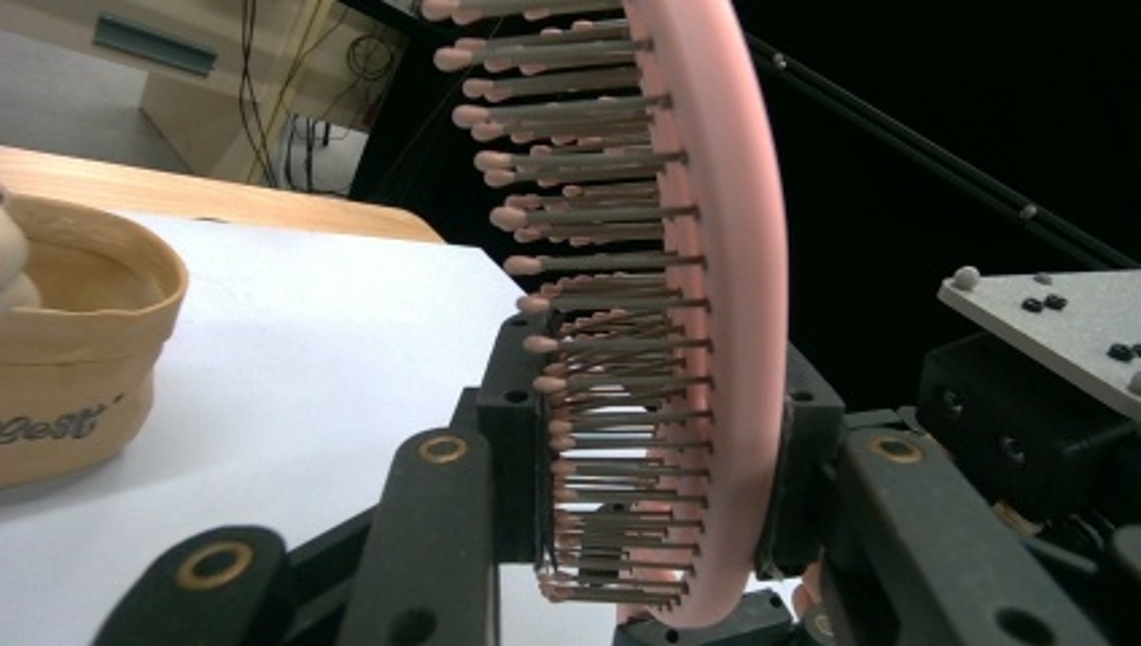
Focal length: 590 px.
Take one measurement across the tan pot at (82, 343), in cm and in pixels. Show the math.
Physical span ~ 9.1 cm
Edge pixels: (90, 463), (96, 210)
Span in the image = sqrt((96 - 90)**2 + (463 - 210)**2) = 253 px
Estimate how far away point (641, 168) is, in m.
0.077
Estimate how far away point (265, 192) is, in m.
0.502
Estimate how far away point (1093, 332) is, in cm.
14.7
